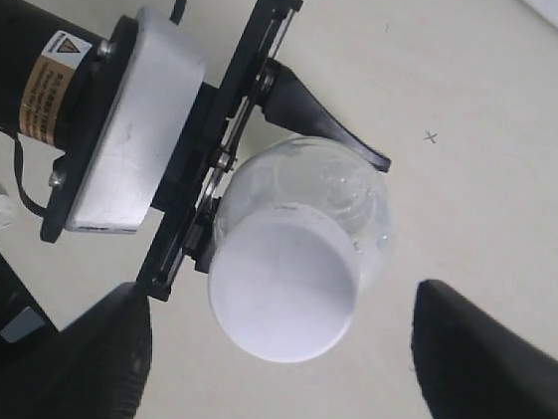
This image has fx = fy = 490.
Along the camera's viewing axis, the small pencil cross @ (432, 138) is 33.5 cm out.
The depth of the spot at pixel (229, 138) is 22.2 cm.
From where the picture was taken, the spot at pixel (551, 333) is about 32.2 cm away.
The bottle cap @ (281, 284) appears at a camera distance of 12.7 cm.
The depth of the spot at pixel (87, 154) is 15.4 cm.
From the lens, the spot at pixel (377, 35) is about 34.1 cm away.
Along the camera's viewing axis, the spot at pixel (295, 309) is 12.7 cm out.
Of the spot at pixel (146, 94) and the spot at pixel (452, 192), the more remote from the camera is the spot at pixel (452, 192).
